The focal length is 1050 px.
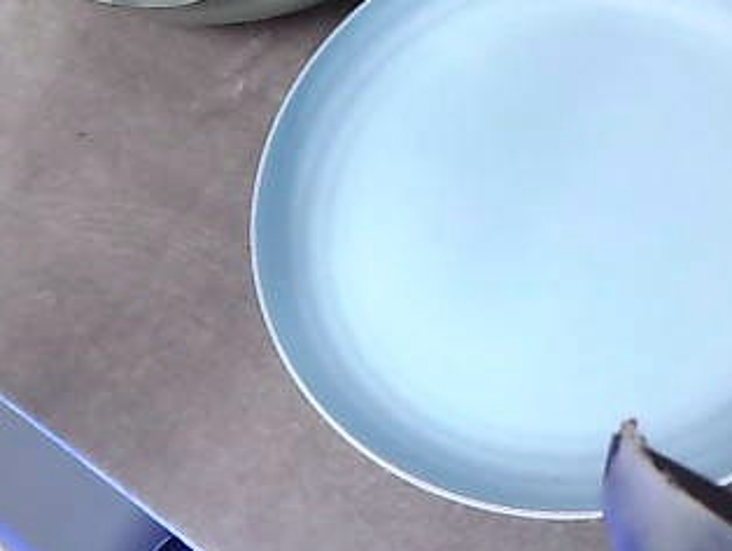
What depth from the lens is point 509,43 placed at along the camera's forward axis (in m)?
0.38

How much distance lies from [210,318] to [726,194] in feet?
0.59

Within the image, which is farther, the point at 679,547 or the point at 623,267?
the point at 623,267

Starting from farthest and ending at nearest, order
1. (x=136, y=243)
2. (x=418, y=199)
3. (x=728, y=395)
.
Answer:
(x=136, y=243) → (x=418, y=199) → (x=728, y=395)

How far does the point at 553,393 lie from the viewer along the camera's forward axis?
0.34 m

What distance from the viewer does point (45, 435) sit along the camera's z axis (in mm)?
395

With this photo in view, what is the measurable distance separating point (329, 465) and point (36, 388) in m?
0.12

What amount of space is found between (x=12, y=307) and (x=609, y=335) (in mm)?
231

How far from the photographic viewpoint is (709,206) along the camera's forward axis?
1.124 ft

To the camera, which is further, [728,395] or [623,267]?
[623,267]

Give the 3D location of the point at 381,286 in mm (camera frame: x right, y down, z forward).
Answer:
(5, 4, 367)

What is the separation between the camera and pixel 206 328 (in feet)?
1.27

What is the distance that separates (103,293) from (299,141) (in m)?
0.10

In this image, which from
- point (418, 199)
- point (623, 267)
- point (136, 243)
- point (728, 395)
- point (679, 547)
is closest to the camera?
point (679, 547)

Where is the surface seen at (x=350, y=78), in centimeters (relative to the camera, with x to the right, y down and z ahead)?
(-0.6, -7.2, 38.2)

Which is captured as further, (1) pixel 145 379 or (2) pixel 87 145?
(2) pixel 87 145

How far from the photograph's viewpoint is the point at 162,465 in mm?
375

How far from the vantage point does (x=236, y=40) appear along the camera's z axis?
0.42 metres

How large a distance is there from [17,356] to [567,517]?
220 millimetres

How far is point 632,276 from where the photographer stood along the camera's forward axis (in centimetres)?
34.3

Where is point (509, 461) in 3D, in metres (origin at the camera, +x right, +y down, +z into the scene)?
(0.044, 0.058, 0.335)

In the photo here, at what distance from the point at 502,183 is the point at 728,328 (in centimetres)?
8.4

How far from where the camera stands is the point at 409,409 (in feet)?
1.15
